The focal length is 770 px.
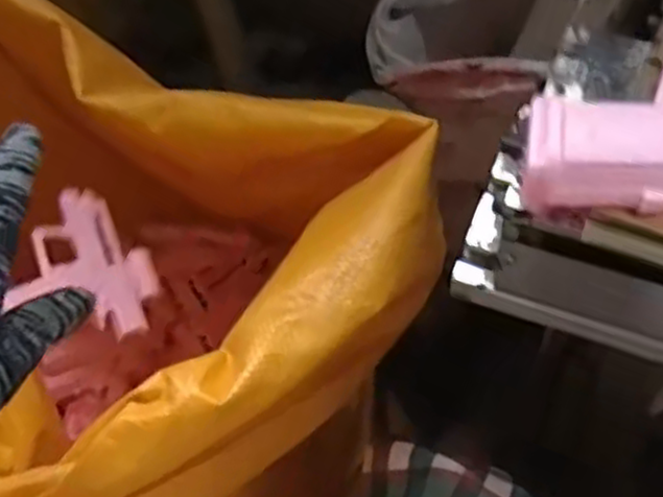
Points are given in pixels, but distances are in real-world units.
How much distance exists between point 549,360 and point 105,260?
1.332ft

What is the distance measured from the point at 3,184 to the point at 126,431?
0.477ft

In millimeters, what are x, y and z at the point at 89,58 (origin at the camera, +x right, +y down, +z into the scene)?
(-205, -163, 675)

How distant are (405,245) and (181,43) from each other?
0.963 metres

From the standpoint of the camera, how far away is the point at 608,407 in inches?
29.97

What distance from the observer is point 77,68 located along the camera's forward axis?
66.6 centimetres

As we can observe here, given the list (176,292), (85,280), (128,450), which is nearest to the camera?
(128,450)

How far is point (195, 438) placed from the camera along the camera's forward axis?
0.421m

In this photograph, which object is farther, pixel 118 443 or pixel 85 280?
pixel 85 280

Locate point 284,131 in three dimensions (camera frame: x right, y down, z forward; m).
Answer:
(-0.034, -0.088, 0.578)

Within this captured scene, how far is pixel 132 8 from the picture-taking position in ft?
4.071

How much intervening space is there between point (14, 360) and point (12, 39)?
0.493 meters

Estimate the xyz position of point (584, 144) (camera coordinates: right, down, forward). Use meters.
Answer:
(0.092, -0.038, 0.270)

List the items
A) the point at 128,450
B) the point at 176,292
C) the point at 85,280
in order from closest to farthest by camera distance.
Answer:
1. the point at 128,450
2. the point at 85,280
3. the point at 176,292

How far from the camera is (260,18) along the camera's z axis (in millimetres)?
1290

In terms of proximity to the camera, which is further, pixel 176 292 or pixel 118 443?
pixel 176 292

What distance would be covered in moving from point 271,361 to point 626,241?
0.720 feet

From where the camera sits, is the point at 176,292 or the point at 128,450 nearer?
the point at 128,450

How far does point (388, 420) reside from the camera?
3.194 feet

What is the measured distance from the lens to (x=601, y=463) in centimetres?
76.1

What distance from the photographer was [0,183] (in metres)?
0.342

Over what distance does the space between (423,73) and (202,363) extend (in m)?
0.397

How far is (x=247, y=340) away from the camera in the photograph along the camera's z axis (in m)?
0.447
